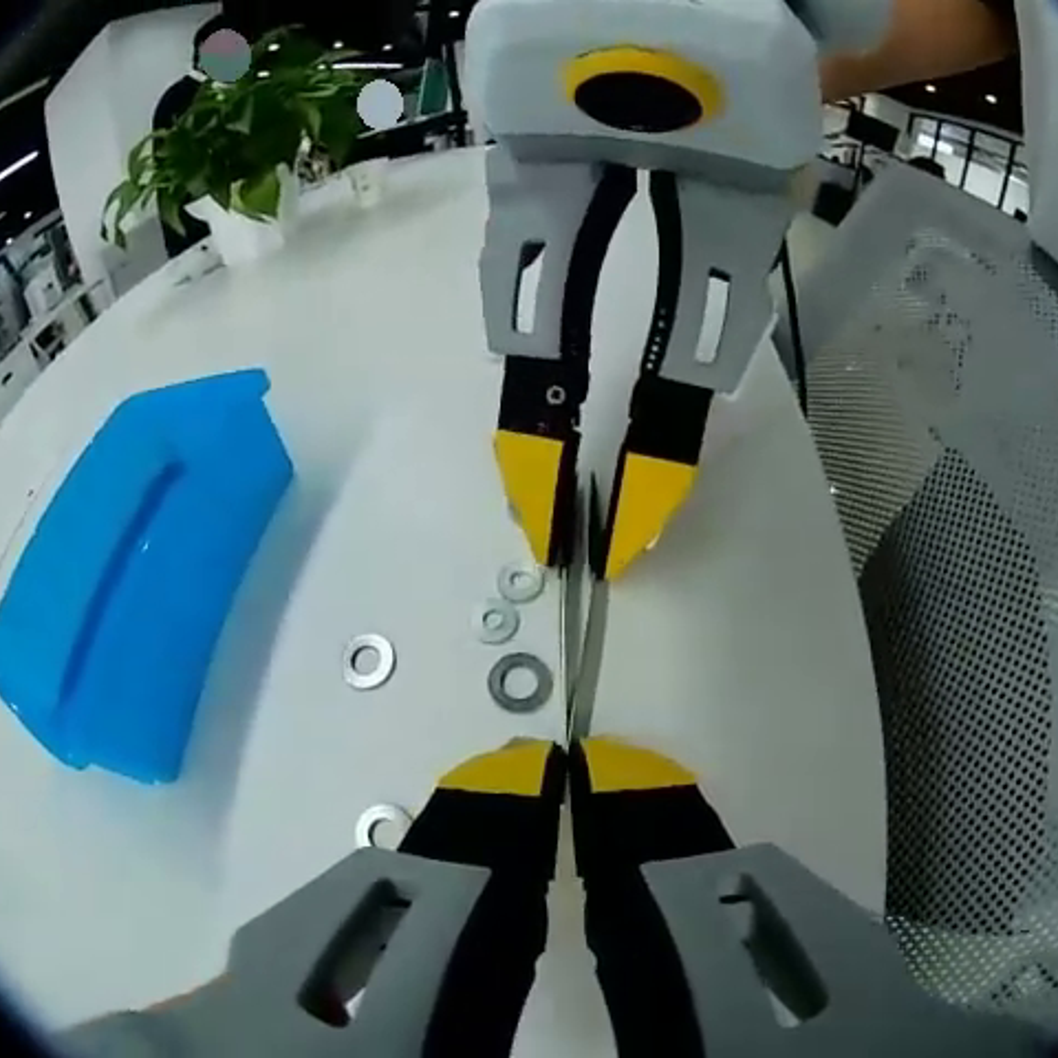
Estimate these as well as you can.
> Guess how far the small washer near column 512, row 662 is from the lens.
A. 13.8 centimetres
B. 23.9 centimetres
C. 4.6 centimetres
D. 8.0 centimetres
A
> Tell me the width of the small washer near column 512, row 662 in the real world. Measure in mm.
19 millimetres
